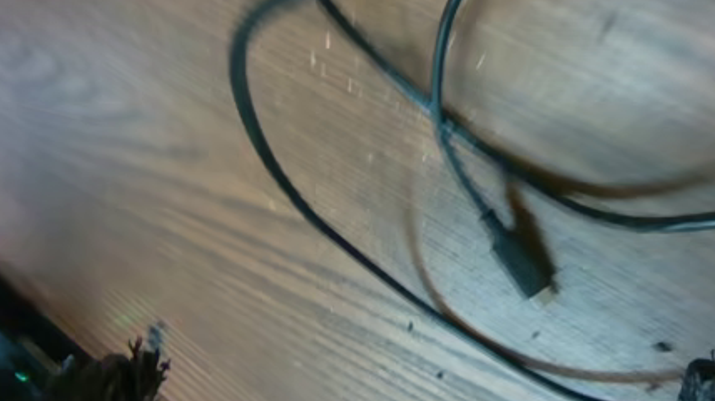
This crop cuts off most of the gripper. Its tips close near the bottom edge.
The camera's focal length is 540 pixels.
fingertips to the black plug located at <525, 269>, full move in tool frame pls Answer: Right: 0.039 metres, then down: 0.039 metres, then forward: 0.096 metres.
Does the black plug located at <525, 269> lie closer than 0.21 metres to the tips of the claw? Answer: Yes.
